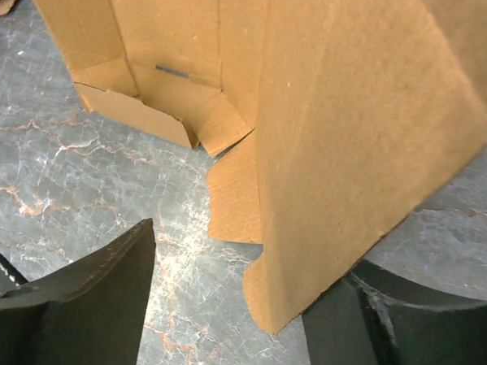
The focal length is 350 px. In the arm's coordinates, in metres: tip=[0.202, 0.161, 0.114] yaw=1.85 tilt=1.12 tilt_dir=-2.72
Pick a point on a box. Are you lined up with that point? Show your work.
Box: pixel (254, 51)
Going straight down, the gripper lands at: (262, 240)
Offset right in the picture ≈ 0.008 m (measured parallel to the ground, though from here the point appears left of the landing spot)
Offset up in the picture ≈ 0.107 m
Picture right, in the arm's axes = (cos(yaw), sin(yaw)) = (cos(1.85), sin(1.85)) = (-0.276, 0.961)
Picture up, in the arm's axes = (-sin(yaw), cos(yaw)) = (-0.961, -0.276)
Move = offset right × picture right + offset up × picture up = 0.008 × (-0.276, 0.961) + 0.107 × (-0.961, -0.276) = (-0.105, -0.022) m
New position = tip + move = (0.202, 0.161) + (-0.105, -0.022) = (0.097, 0.139) m
Distance to move = √((-0.105)² + (-0.022)²) = 0.107 m
Lined up (within 0.02 m)? 0.107 ≥ 0.02, so no
